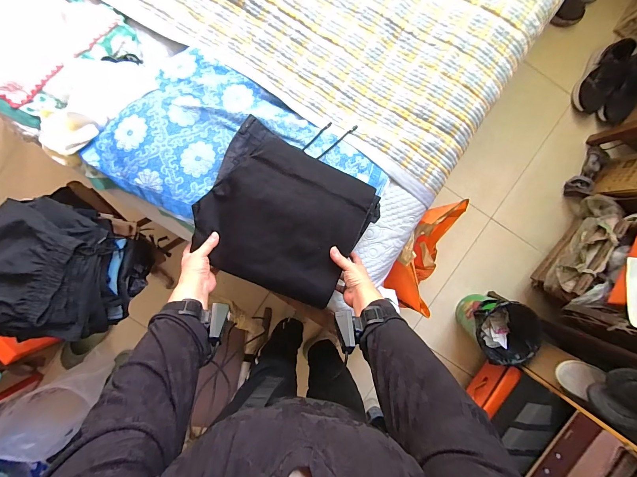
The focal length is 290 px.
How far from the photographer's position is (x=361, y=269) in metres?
0.60

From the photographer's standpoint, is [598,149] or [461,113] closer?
[461,113]

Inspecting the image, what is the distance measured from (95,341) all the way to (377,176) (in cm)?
132.3

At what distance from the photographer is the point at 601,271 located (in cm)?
97.5

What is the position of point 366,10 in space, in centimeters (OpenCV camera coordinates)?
(12.1, -57.6, 73.3)

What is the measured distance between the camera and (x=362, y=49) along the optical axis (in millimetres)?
737

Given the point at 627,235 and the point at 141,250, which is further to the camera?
the point at 627,235

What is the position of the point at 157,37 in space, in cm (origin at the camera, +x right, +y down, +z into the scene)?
(-40.5, -50.6, 73.0)

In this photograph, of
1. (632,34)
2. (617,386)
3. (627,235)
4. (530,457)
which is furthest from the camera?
(632,34)

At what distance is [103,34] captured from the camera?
680mm

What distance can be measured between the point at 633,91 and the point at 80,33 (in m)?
1.85

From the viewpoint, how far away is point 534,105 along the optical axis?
3.866 ft

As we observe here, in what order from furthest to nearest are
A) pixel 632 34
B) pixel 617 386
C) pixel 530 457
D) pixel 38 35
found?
pixel 632 34 > pixel 530 457 > pixel 617 386 > pixel 38 35

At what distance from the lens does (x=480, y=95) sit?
2.415ft

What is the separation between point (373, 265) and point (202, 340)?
441 mm

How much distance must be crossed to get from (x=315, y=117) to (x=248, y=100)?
168mm

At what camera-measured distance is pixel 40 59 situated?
2.071 feet

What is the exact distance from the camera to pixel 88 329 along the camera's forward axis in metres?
0.72

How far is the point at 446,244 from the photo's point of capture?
125.4 cm

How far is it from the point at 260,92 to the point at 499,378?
49.30 inches

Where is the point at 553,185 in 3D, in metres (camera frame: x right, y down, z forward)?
(0.995, -0.224, 1.233)

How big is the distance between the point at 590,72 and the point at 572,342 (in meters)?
1.07
